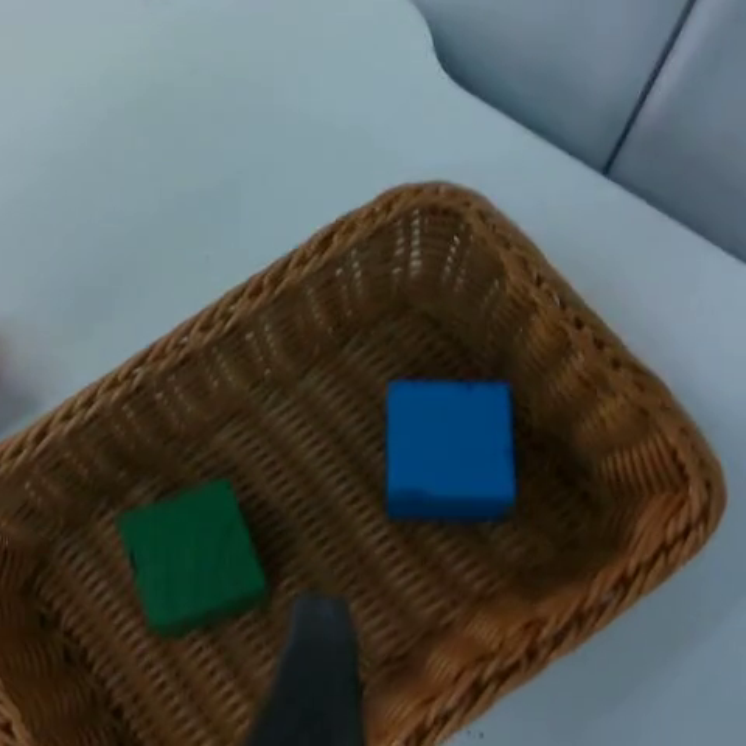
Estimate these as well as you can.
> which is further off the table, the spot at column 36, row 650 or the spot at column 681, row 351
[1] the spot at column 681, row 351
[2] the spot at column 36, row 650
2
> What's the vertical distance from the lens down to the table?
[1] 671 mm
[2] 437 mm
2
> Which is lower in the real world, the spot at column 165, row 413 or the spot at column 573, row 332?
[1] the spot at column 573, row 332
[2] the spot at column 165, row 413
2
